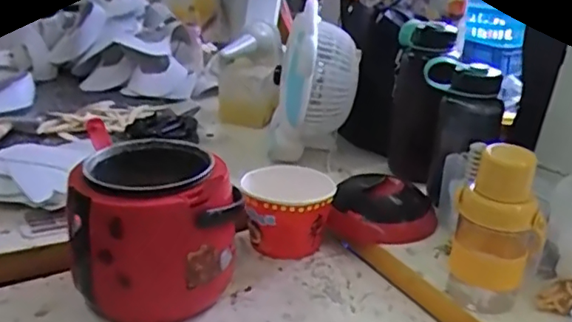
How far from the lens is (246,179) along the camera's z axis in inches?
33.09

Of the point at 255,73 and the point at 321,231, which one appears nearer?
the point at 321,231

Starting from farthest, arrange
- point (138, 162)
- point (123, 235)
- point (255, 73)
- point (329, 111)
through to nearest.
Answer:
point (255, 73) → point (329, 111) → point (138, 162) → point (123, 235)

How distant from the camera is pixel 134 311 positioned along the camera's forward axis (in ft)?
2.113

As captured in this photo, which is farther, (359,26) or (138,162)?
(359,26)

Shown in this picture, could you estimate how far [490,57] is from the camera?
8.617 ft

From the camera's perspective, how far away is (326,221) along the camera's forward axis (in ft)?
2.703

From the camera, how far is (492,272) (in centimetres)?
66.9

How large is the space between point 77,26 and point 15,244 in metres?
1.086

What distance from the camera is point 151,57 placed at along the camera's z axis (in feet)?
5.077

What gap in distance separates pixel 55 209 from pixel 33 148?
0.201 m

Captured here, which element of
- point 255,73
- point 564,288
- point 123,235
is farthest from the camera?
point 255,73

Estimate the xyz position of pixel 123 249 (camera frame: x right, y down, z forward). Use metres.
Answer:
(-0.169, 0.092, 0.609)

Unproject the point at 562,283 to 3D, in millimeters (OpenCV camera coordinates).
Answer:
(318, 142, 678)

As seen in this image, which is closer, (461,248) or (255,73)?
(461,248)

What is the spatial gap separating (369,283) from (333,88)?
45.3cm

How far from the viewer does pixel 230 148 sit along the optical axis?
125.3cm

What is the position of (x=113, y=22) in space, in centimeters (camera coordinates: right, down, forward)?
(-48.6, -39.0, 165.7)

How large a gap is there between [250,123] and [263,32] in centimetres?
21.1

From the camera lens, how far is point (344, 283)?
0.753 metres

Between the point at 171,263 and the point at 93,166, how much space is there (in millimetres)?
168

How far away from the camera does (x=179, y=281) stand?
63.7 cm

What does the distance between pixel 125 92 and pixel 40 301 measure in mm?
892
